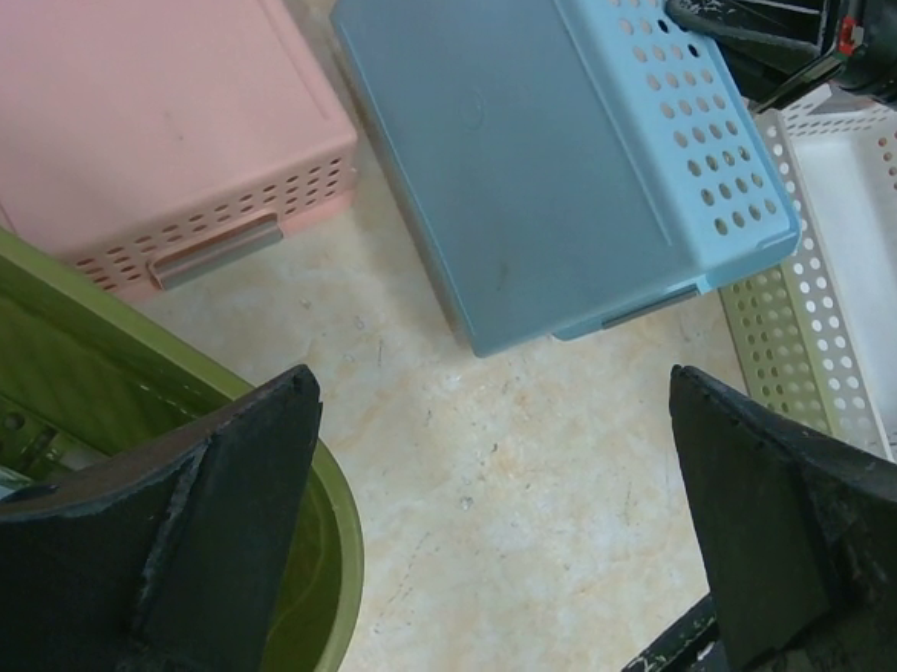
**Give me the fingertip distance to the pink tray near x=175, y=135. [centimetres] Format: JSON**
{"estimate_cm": 26.5}

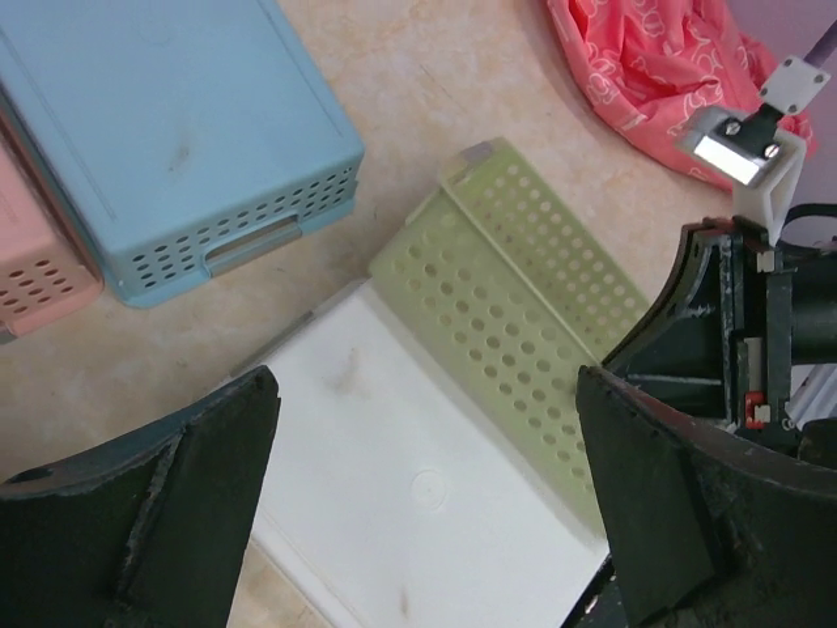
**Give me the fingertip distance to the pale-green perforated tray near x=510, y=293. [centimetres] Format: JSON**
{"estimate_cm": 17.0}

